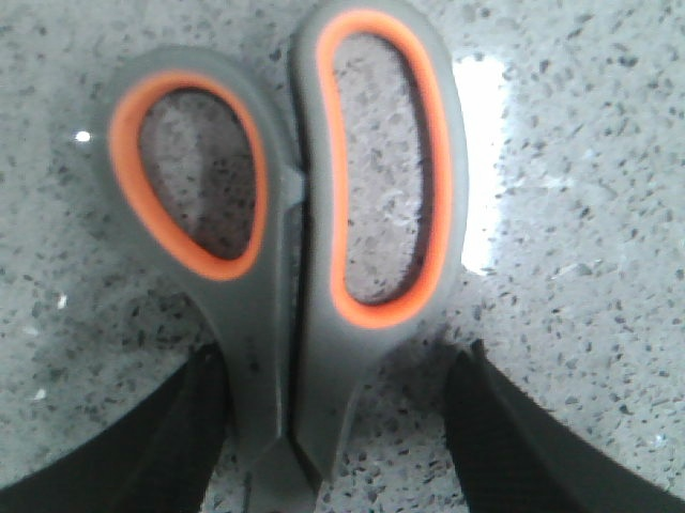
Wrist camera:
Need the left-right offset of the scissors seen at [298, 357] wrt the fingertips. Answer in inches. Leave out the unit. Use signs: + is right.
-0.4
